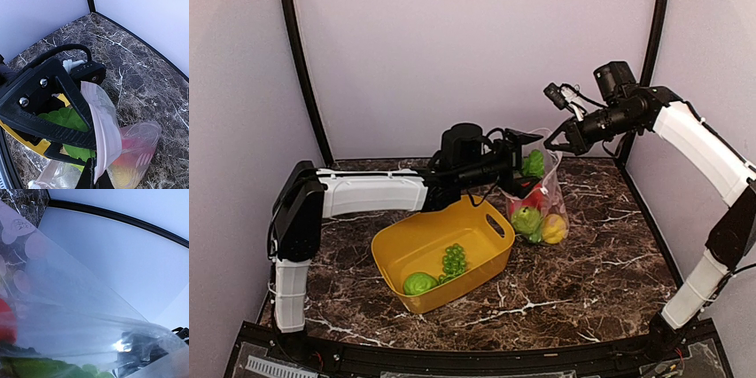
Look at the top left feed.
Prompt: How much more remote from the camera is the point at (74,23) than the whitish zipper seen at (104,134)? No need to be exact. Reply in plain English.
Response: Relative to the whitish zipper seen at (104,134), the point at (74,23) is further back by 62 cm.

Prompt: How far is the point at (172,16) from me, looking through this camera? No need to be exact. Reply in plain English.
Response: Measured from the camera, the point at (172,16) is 35 cm away.

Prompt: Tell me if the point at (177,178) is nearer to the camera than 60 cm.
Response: yes

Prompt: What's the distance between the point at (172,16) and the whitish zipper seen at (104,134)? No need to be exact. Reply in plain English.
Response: The distance separating the point at (172,16) and the whitish zipper seen at (104,134) is roughly 47 cm.

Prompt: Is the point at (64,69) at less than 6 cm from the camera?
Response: no

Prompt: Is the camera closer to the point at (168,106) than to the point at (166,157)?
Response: no

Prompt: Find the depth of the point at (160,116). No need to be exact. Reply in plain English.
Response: The point at (160,116) lies at roughly 39 cm from the camera.

